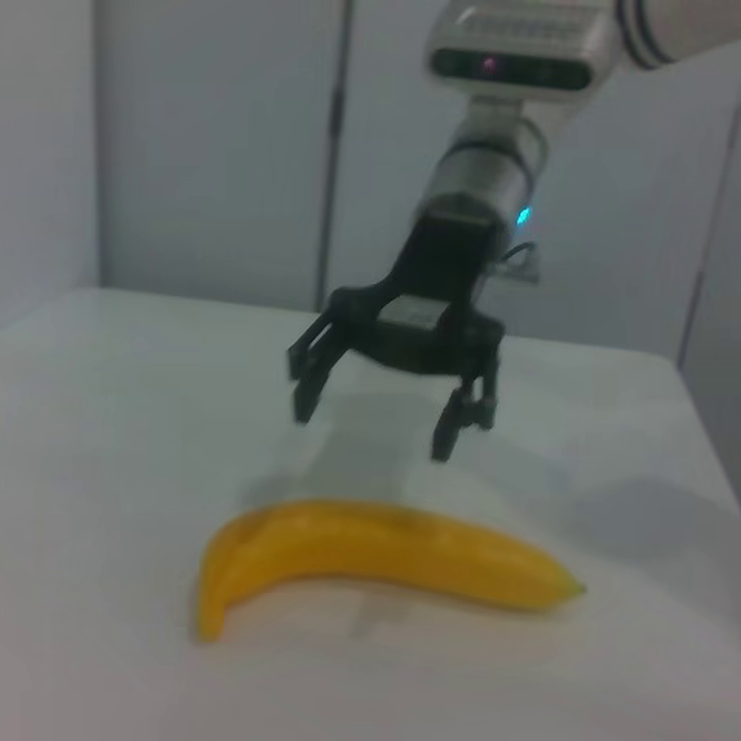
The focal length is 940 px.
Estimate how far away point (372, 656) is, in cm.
44.7
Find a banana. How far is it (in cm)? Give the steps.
Pixel: (419, 548)
Opposite edges: (200, 576), (529, 545)
Span in the image = sqrt((529 - 200)^2 + (576 - 545)^2) = 330 px
Physical span: about 17.3 cm
Depth = focal length * physical span / span in the image = 940 * 17.3 / 330 = 49.3 cm
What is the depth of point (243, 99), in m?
0.98
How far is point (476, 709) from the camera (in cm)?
41.6
